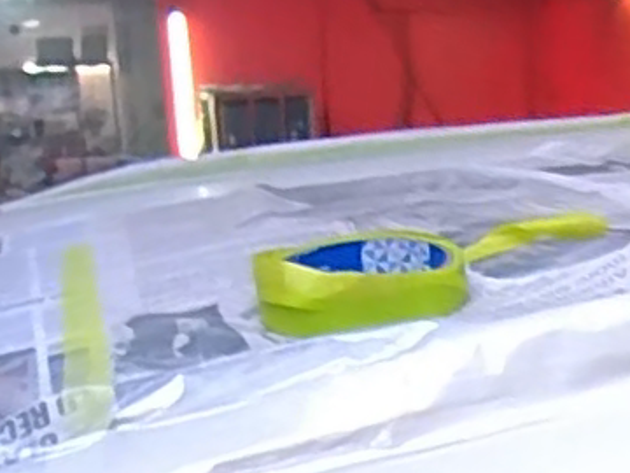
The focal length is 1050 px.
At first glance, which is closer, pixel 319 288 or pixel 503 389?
pixel 503 389

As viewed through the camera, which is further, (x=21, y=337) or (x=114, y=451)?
(x=21, y=337)

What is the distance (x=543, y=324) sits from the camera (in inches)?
13.52

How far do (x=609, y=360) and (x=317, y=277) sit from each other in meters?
0.128

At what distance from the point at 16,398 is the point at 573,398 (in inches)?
7.82

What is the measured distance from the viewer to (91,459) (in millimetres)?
315

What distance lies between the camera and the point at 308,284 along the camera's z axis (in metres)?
0.418

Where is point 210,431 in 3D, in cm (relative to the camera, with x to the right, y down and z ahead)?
(-3.1, 5.9, 32.2)

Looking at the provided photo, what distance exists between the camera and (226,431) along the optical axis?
320 millimetres

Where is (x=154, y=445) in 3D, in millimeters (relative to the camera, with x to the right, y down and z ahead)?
(-47, 63, 319)

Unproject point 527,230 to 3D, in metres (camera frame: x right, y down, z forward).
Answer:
(0.103, -0.003, 0.500)

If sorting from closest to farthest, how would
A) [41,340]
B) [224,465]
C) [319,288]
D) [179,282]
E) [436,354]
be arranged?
1. [224,465]
2. [436,354]
3. [319,288]
4. [41,340]
5. [179,282]

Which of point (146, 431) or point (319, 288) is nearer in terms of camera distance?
point (146, 431)

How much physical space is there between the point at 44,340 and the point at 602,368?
25.2cm

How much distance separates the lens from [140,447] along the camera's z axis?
31.8 centimetres

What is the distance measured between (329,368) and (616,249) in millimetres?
161

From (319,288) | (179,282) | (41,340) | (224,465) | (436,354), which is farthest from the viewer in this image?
(179,282)

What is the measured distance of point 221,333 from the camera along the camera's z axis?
0.437 metres

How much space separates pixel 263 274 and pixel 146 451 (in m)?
0.133

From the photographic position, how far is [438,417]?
319mm

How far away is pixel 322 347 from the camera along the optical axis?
35.7 cm

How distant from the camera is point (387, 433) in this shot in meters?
0.314

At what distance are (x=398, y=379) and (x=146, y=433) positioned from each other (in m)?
0.079
